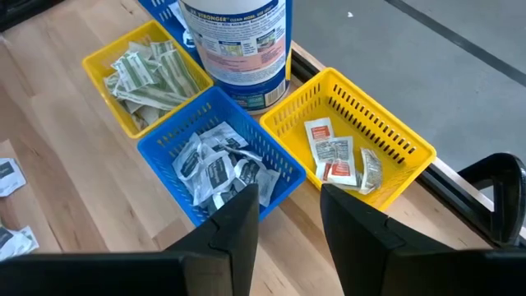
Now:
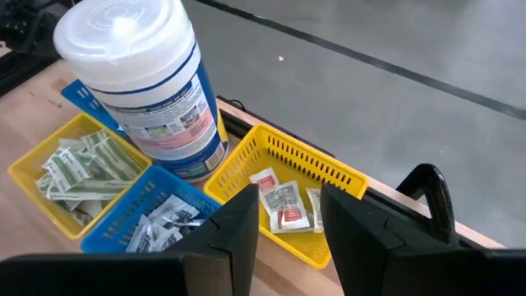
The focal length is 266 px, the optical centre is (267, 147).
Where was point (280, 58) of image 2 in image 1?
[350, 15]
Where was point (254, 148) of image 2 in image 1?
[317, 93]
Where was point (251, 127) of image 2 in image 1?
[317, 70]
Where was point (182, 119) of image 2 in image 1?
[257, 40]
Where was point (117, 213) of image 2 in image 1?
[171, 125]
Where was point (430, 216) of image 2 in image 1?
[492, 210]
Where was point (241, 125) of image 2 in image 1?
[306, 67]
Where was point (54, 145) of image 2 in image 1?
[124, 47]
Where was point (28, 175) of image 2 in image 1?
[98, 71]
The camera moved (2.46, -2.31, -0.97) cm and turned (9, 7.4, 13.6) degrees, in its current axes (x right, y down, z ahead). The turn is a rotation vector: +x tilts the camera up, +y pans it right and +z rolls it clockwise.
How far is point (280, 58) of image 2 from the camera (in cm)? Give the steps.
In image 1: (350, 15)
Lens distortion: small
Without the rotation = (350, 15) rotated by (-9, -7.4, -13.6) degrees = (284, 56)
Parallax in x = 284 − 280 = 4 px, too small to triangulate
Depth ≈ 178.9 cm
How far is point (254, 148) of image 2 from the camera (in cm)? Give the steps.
In image 1: (317, 93)
Lens distortion: small
Without the rotation = (317, 93) rotated by (-9, -7.4, -13.6) degrees = (273, 130)
Parallax in x = 273 − 254 = 19 px
Pixels from centre = 273 − 267 = 6 px
Depth = (focal length × move right − pixels from centre × move ahead) / parallax = (266 × 2.46 − 6 × (-0.97)) / 19 = (654.36 − (-5.82)) / 19 = 660.18 / 19 = 34.7 cm
